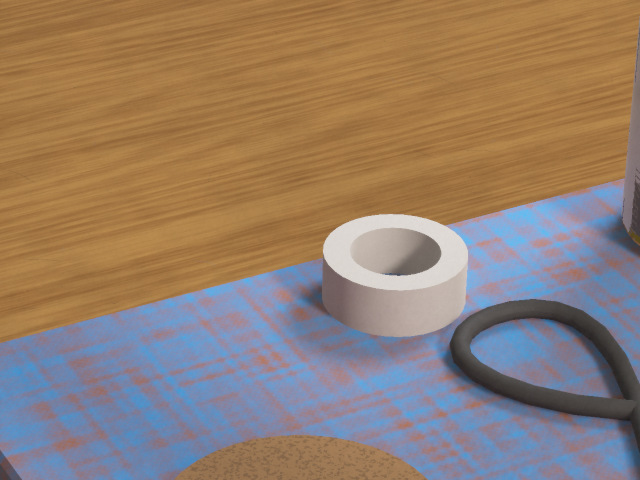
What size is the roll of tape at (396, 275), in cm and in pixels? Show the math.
Actual size ≈ 5.0 cm
Edge pixels: (322, 275), (466, 275)
Apparent size = 466 - 322 = 144 px
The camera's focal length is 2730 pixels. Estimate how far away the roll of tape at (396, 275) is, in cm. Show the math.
Depth = focal length × actual size / apparent size = 2730 × 5.0 / 144 = 94.8 cm
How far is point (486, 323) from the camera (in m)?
0.940
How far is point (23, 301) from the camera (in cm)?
208.7
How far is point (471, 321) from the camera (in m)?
0.936
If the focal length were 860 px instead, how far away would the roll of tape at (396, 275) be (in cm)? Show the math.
Depth = focal length × actual size / apparent size = 860 × 5.0 / 144 = 29.9 cm
